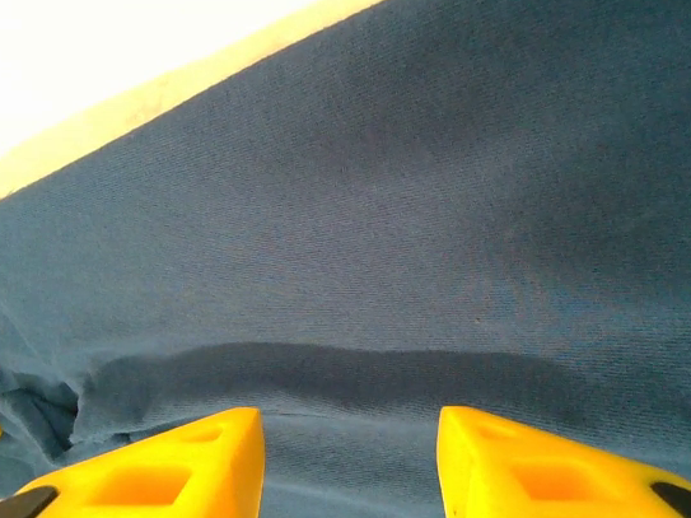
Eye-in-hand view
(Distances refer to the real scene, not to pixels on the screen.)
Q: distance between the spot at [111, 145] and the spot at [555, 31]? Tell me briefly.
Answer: Best guess: 13.4 centimeters.
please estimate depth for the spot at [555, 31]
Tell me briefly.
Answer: Estimated at 8.9 centimeters.
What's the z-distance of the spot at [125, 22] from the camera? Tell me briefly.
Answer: It's roughly 13.7 centimeters from the lens.
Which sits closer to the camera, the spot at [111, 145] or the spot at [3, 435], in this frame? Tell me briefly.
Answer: It's the spot at [111, 145].
